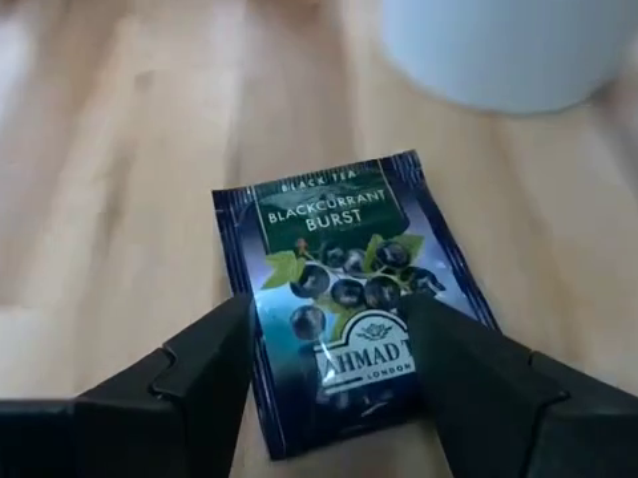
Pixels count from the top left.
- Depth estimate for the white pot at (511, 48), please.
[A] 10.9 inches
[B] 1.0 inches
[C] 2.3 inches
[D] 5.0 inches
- [D] 5.0 inches
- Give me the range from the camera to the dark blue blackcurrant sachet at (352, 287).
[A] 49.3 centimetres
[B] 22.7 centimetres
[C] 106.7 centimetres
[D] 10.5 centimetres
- [D] 10.5 centimetres
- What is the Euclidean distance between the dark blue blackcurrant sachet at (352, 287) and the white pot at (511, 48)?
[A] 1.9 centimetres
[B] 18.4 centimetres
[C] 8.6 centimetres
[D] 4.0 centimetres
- [C] 8.6 centimetres
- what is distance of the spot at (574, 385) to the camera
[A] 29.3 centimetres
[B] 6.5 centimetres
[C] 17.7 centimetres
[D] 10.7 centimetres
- [B] 6.5 centimetres
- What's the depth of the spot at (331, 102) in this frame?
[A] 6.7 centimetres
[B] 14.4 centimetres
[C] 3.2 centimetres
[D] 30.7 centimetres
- [B] 14.4 centimetres
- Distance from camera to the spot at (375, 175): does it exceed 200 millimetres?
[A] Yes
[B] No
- [B] No
